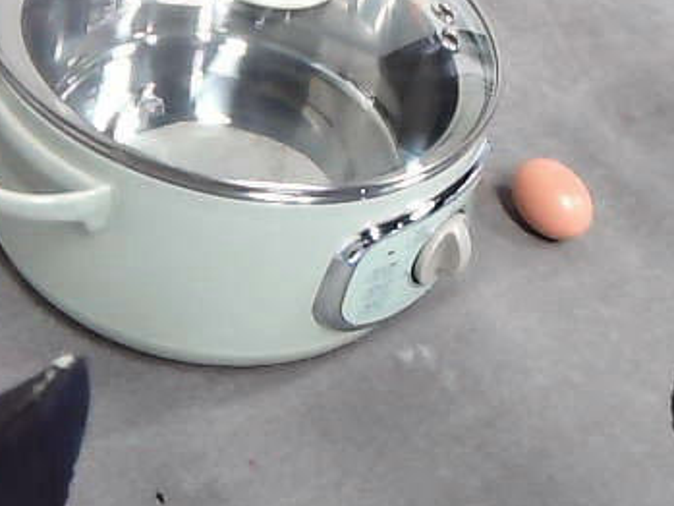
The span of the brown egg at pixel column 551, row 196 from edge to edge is 5.9 cm.
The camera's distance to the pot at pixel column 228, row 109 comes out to 53.7 cm.
